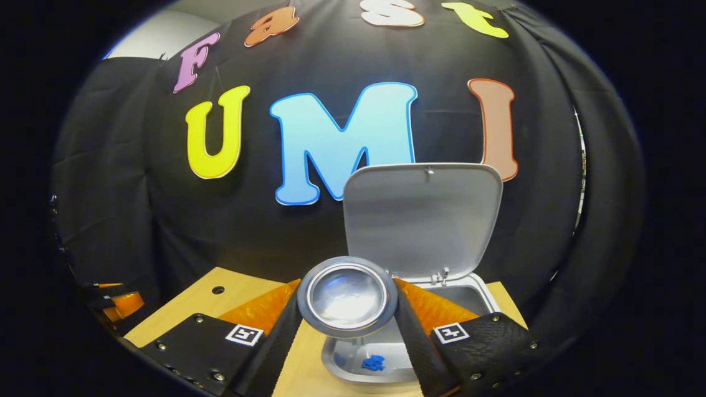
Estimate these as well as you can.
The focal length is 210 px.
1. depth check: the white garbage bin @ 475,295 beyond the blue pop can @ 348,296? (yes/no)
Yes.
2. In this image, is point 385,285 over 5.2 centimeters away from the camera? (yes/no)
Yes.
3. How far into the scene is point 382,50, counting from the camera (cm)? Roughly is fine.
38 centimeters.
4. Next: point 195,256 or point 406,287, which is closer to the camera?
Point 406,287.
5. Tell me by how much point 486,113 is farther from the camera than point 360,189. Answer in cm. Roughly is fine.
15 centimeters.
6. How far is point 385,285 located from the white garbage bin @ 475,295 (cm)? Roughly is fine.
22 centimeters.
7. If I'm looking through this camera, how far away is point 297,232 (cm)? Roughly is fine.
54 centimeters.
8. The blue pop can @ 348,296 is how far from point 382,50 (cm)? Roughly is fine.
57 centimeters.
